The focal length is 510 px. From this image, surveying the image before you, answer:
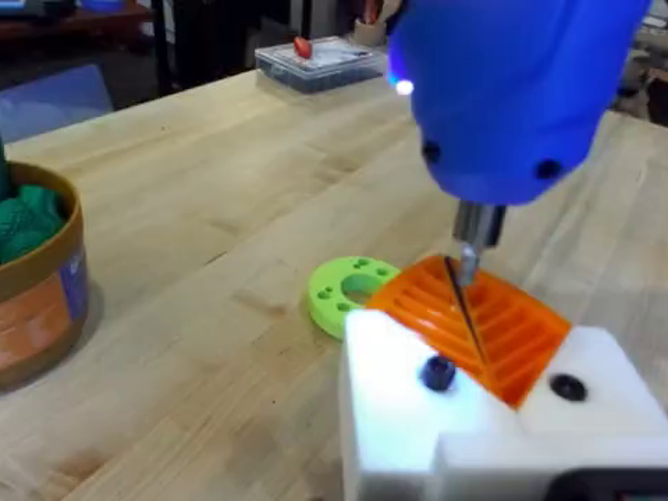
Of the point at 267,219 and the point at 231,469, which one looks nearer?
the point at 231,469

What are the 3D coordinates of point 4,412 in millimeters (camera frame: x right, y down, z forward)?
(-201, 99, 304)

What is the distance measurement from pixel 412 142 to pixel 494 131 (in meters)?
0.604

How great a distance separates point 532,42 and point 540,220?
1.666 ft

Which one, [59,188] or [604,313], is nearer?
[59,188]

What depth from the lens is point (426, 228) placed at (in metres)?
0.523

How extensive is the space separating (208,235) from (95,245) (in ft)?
0.320

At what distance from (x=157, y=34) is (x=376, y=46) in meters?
2.186

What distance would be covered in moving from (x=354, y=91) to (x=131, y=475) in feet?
2.223

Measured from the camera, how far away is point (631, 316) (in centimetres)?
44.9

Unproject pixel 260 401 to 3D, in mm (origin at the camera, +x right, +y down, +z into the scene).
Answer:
(-48, 100, 333)

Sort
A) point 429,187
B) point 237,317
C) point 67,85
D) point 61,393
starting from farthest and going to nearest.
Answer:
point 67,85 → point 429,187 → point 237,317 → point 61,393

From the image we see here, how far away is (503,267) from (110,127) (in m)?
0.490

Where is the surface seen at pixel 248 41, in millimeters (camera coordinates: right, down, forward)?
(-440, -1073, 2598)

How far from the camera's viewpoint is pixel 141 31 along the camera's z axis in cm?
338.8

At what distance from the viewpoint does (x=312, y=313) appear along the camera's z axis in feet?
1.291

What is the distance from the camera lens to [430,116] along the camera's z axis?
0.112m

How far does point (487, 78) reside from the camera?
0.098 meters

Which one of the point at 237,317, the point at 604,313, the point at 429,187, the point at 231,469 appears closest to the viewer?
the point at 231,469

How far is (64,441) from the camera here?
29.4 centimetres

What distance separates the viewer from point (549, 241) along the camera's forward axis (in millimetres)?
530

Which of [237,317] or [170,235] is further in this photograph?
[170,235]

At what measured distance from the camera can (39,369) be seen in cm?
33.1
